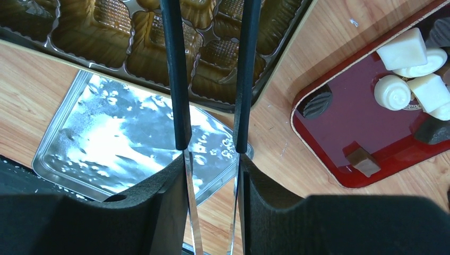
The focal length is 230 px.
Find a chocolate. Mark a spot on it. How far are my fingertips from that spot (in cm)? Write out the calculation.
Where the fingertips would meet: at (213, 156), depth ≈ 14.9 cm
Chocolate: at (314, 104), depth ≈ 20.7 cm
Ahead = object depth − fingertip depth = 20.7 − 14.9 = 5.8 cm
Right of the fingertips ≈ 9.0 cm
Down from the fingertips ≈ -3.9 cm
Total distance = √(ahead² + right² + down²) = √(5.8² + 9.0² + (-3.9)²) = 11.4 cm
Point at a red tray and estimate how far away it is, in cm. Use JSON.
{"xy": [355, 124], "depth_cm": 24.4}
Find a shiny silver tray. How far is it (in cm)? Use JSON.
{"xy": [106, 146], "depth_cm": 24.5}
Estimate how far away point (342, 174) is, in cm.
28.3
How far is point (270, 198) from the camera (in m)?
0.073
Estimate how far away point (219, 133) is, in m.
0.242
